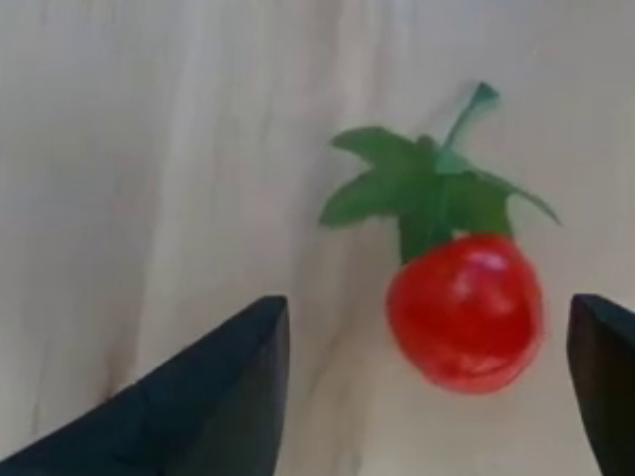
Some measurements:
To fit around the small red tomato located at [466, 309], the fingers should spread 2.4 centimeters.
